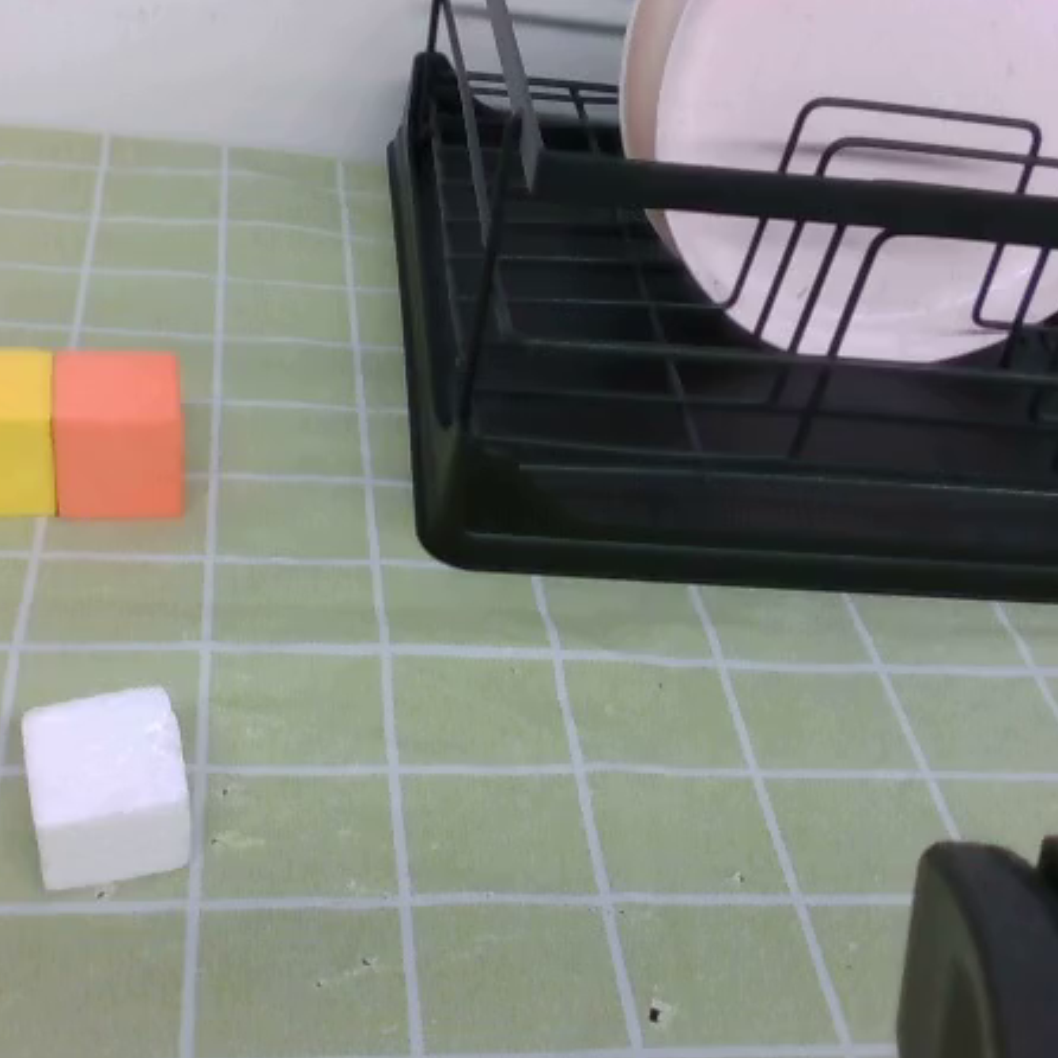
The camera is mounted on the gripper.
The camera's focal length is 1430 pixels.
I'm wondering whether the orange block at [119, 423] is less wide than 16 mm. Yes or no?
No.
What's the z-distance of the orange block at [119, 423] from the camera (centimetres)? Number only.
41.0
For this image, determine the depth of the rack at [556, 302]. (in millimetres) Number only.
530
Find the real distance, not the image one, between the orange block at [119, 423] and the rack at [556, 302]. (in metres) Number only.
0.188
